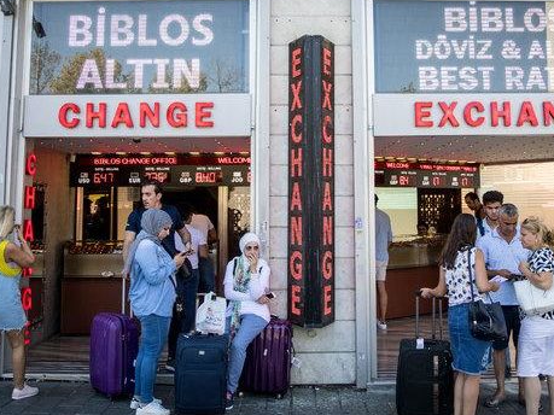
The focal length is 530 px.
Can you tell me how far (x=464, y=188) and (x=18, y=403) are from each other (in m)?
8.03

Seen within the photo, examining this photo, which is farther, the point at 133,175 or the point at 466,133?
the point at 133,175

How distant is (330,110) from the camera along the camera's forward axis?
207 inches

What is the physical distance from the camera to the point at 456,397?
12.6ft

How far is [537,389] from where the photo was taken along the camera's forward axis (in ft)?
12.7

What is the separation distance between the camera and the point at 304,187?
5.15 m

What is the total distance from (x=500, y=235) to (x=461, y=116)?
4.96 ft

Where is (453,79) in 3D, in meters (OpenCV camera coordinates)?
(1.90, -1.39, 5.67)

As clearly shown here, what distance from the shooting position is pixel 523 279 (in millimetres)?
4032

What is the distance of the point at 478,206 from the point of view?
6794 millimetres

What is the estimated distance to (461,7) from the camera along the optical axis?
18.9ft

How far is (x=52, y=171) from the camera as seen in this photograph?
7.59 meters

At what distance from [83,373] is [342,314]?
106 inches

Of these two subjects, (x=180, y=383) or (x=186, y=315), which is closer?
(x=180, y=383)

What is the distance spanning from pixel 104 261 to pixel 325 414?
4.24m

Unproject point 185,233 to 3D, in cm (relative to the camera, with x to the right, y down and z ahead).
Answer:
(-88, 25, 518)

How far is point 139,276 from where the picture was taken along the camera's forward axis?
4.42 m

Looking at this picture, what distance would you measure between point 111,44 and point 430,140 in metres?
3.92

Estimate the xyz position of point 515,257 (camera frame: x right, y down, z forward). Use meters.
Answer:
(2.05, 0.43, 4.48)

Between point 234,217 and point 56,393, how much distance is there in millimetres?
4216

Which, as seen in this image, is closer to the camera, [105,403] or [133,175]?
[105,403]

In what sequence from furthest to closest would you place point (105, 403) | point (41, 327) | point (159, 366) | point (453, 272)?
1. point (41, 327)
2. point (159, 366)
3. point (105, 403)
4. point (453, 272)

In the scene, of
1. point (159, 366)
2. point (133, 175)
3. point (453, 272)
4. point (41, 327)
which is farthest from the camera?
point (133, 175)
